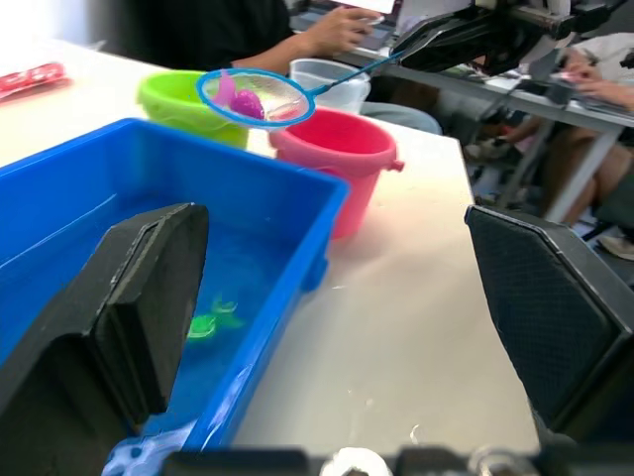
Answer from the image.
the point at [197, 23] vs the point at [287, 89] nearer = point at [287, 89]
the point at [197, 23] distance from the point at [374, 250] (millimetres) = 776
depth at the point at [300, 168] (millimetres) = 288
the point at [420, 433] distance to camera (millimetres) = 219
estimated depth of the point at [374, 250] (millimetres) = 362
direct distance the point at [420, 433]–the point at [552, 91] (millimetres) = 1100
